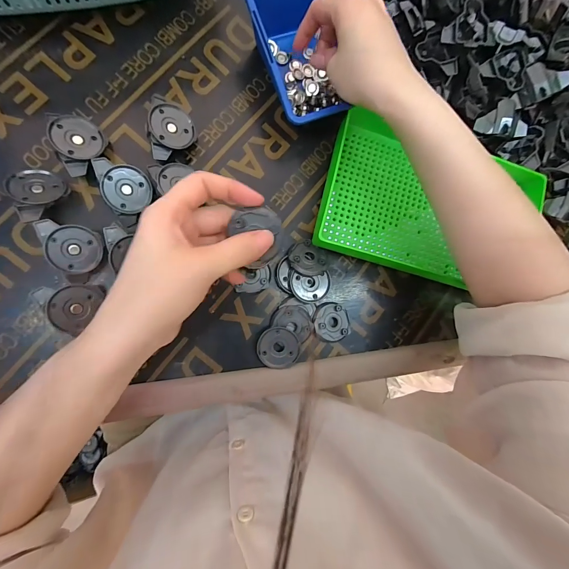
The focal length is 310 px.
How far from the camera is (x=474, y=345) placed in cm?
26.5

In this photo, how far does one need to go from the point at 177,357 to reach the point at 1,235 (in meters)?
0.19

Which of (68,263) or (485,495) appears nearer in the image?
(485,495)

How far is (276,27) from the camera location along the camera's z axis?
34.3 cm

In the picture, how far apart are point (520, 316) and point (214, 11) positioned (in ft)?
1.37

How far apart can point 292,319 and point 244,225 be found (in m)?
0.13

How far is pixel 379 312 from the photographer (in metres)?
0.34

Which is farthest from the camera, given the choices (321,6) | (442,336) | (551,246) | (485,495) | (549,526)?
(442,336)

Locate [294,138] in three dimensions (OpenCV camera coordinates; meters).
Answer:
(0.011, -0.160, 0.338)

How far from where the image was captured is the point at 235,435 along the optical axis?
34.9 cm

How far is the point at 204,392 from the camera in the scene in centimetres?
29.3

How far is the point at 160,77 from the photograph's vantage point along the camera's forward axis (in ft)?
1.04

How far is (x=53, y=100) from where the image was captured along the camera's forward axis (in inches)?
11.65

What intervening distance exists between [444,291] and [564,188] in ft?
0.71

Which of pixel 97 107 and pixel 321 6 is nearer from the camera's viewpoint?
pixel 321 6

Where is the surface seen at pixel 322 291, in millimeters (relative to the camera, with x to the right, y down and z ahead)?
(39, 7, 321)

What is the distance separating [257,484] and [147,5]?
1.565 ft

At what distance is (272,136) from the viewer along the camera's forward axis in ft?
1.10

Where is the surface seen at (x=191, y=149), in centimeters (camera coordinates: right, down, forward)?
(-9.5, -13.9, 31.7)

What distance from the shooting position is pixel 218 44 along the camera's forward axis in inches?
12.99

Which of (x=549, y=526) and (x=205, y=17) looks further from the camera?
(x=205, y=17)

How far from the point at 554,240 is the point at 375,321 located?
0.17m

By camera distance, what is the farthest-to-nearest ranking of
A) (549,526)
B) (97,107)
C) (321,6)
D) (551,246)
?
(97,107) > (321,6) > (551,246) > (549,526)
